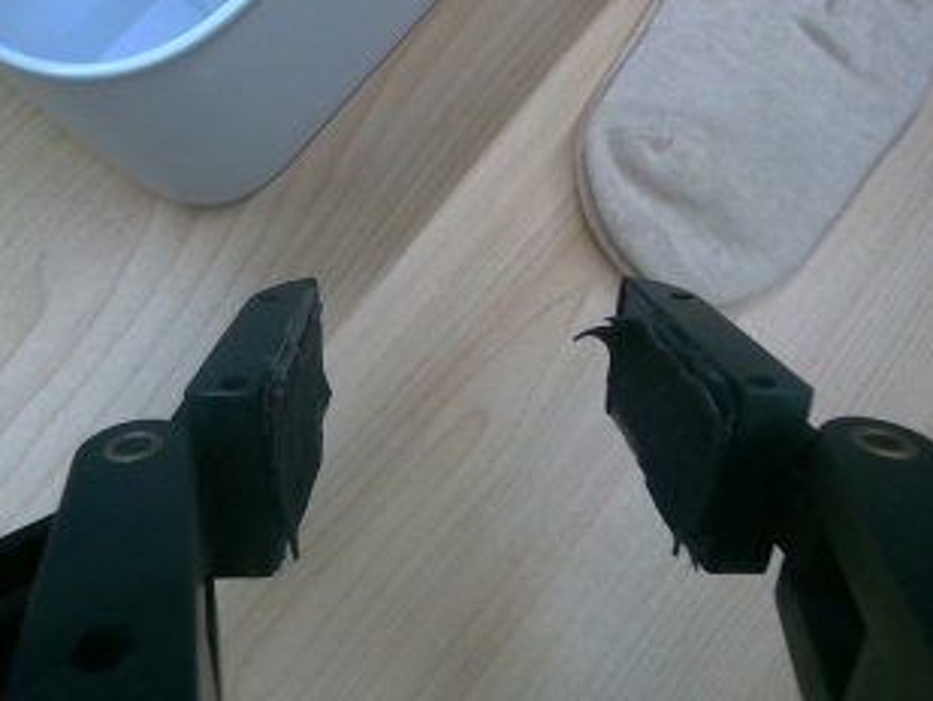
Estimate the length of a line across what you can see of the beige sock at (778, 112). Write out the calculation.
True span: about 8.6 cm
Endpoints: (638, 30), (870, 166)
Span in pixels = sqrt((870 - 638)^2 + (166 - 30)^2) = 269 px
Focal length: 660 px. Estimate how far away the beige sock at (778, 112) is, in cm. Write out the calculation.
Depth = focal length * true span / span in pixels = 660 * 8.6 / 269 = 21.1 cm
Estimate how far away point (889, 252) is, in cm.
20.2
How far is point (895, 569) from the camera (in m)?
0.055
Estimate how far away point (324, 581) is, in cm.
18.2
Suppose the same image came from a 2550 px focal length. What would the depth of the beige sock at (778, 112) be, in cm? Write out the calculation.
Depth = focal length * true span / span in pixels = 2550 * 8.6 / 269 = 81.5 cm
